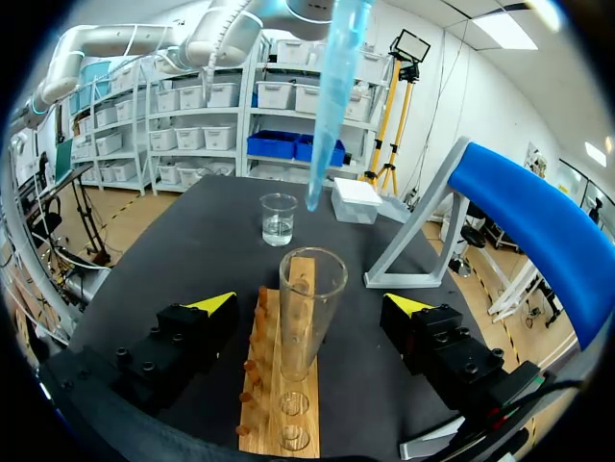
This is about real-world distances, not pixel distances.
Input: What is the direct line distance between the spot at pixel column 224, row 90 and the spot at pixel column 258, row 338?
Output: 189.4 cm
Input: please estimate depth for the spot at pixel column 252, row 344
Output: 19.8 cm
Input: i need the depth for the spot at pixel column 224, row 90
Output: 137.7 cm
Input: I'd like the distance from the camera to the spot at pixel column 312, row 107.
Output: 141.6 cm
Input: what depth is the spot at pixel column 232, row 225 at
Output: 41.5 cm
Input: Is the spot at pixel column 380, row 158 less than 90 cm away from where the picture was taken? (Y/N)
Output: N
